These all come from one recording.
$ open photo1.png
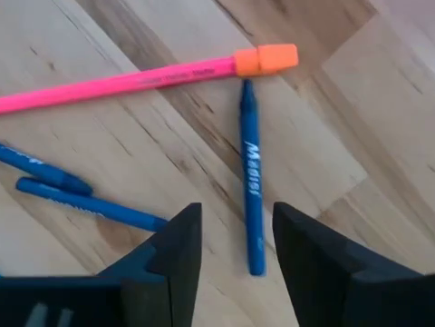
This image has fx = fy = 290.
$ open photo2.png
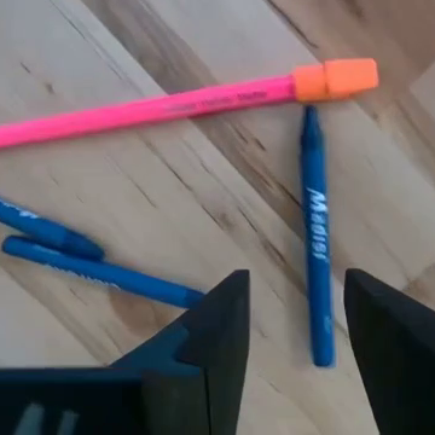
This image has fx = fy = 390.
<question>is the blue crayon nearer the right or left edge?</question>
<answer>Left.</answer>
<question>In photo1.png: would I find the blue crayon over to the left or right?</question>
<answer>Left.</answer>
